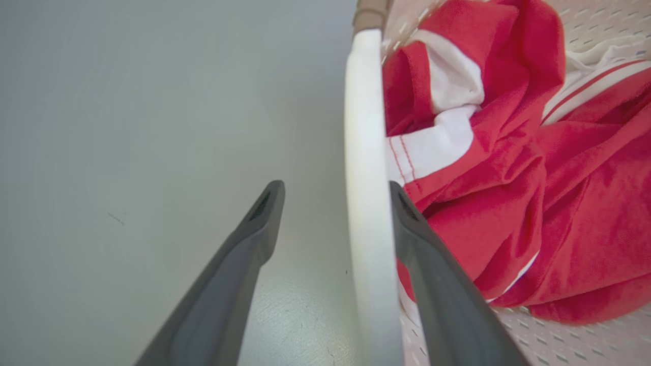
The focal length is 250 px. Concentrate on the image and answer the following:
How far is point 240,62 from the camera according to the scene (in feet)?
0.708

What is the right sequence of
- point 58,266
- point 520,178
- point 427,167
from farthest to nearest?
point 58,266, point 520,178, point 427,167

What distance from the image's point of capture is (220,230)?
0.217 meters

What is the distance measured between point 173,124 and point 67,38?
0.437ft

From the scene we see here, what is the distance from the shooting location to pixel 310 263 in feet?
0.716

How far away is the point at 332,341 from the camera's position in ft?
0.721

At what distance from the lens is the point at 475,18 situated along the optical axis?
112 millimetres

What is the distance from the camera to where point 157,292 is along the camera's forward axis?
21.8 centimetres

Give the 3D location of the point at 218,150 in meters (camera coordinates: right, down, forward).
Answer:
(-0.093, -0.021, 0.216)

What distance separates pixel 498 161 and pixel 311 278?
170mm

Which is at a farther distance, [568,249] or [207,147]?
[207,147]

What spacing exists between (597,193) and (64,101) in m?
0.417

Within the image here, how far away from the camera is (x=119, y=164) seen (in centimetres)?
21.6

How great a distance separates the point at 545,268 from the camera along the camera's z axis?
14.0 centimetres

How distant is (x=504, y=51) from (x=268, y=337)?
0.897 ft

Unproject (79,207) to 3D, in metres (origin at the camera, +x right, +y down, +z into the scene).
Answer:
(-0.223, 0.030, 0.216)

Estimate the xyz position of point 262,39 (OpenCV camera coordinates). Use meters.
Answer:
(-0.055, -0.119, 0.216)

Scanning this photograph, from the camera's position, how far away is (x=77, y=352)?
21.7 centimetres

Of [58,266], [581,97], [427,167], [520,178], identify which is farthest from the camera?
[58,266]

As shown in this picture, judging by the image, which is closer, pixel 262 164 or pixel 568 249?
pixel 568 249

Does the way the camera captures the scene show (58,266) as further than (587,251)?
Yes

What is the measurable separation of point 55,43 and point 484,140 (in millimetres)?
358

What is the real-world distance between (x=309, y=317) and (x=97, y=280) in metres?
0.197
